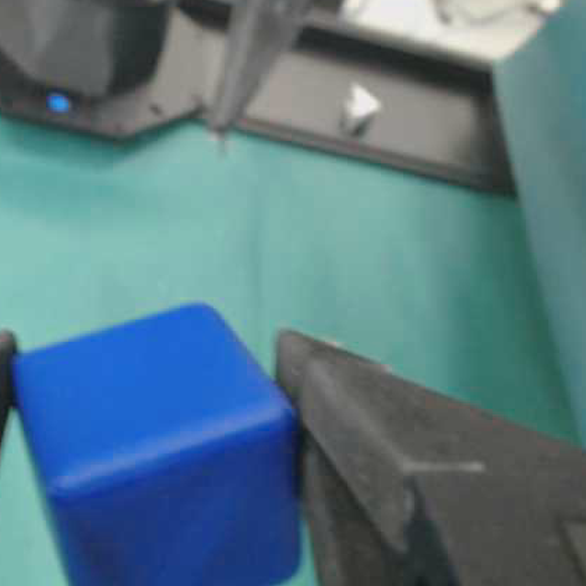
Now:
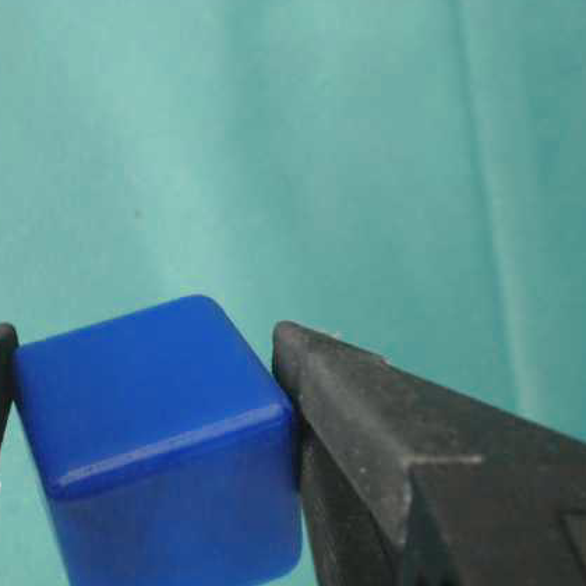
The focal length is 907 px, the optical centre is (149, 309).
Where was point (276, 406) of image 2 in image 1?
moved
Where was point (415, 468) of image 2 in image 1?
on the gripper
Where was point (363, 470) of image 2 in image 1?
on the gripper
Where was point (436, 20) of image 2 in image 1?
hidden
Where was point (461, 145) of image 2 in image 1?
hidden
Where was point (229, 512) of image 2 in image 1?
moved
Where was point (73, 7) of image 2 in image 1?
hidden
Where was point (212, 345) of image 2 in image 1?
moved
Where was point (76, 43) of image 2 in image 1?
hidden
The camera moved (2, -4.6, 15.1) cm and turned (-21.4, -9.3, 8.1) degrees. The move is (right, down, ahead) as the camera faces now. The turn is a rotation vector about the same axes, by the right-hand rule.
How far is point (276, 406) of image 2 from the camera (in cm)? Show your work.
Same point in image 1: it moved, so can't triangulate
Estimated depth ~ 11.6 cm
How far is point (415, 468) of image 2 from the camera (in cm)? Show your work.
Same point in image 1: it moves with the camera, so can't triangulate
Estimated depth ~ 9.3 cm
